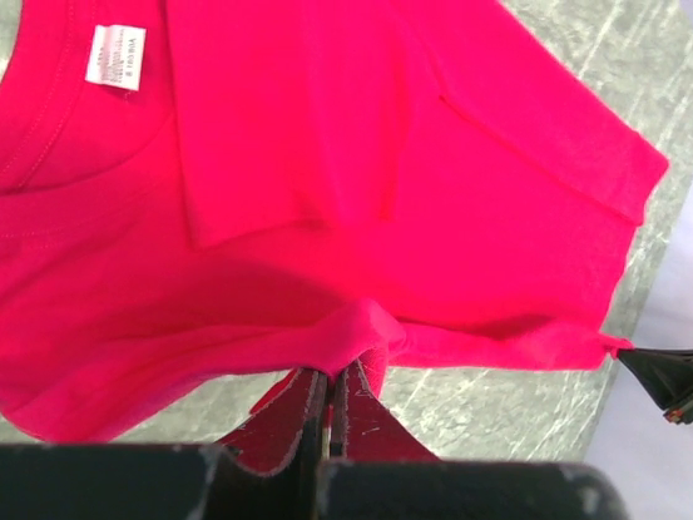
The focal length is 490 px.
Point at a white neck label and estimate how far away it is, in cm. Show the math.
Location: (115, 57)
Endpoints: (111, 86), (121, 25)
Span in pixels = sqrt((121 - 111)^2 + (86 - 25)^2) = 62 px
Real span: about 2.5 cm
Distance from the camera = focal length * real span / span in pixels = 490 * 2.5 / 62 = 19.8 cm
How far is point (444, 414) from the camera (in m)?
0.486
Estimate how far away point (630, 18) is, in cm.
48.3
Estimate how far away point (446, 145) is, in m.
0.374
